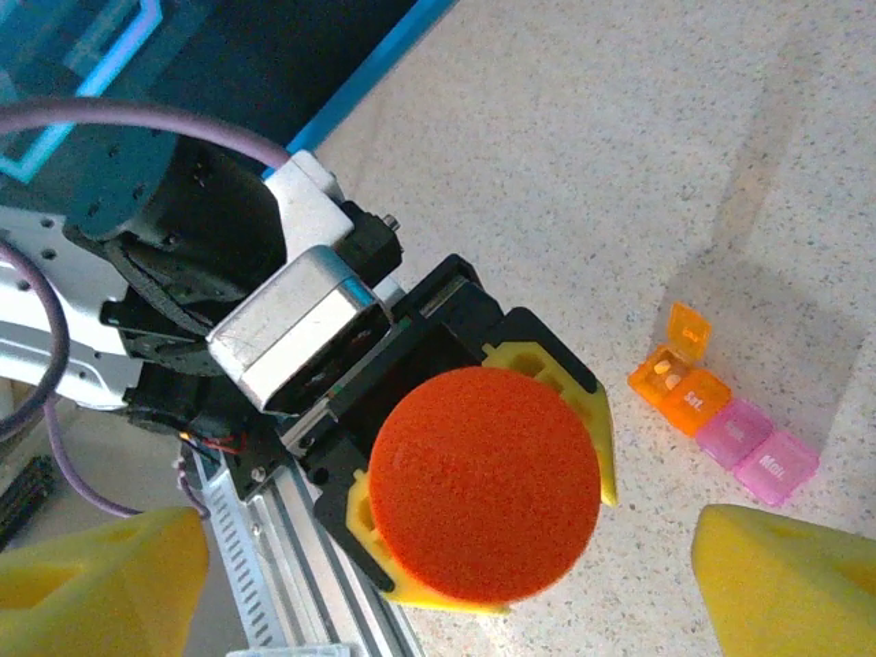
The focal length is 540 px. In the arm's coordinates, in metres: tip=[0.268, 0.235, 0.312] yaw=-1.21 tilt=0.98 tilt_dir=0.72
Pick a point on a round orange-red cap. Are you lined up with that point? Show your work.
Round orange-red cap: at (485, 468)
Where the gripper would land, going straight down: (489, 538)
Error right in the picture ≈ 0.000 m
Error up in the picture ≈ 0.014 m
Picture right, in the arm's axes = (cos(yaw), sin(yaw)) = (cos(-1.21), sin(-1.21)) = (0.353, -0.936)
Picture up, in the arm's axes = (-sin(yaw), cos(yaw)) = (0.936, 0.353)
Move = error right × picture right + error up × picture up = 0.000 × (0.353, -0.936) + 0.014 × (0.936, 0.353) = (0.013, 0.005) m
Target = tip + move = (0.268, 0.235) + (0.013, 0.005) = (0.281, 0.240) m
Length of the move = √(0.013² + 0.005²) = 0.014 m
Lined up (within 0.02 m)? 0.014 < 0.02, so yes
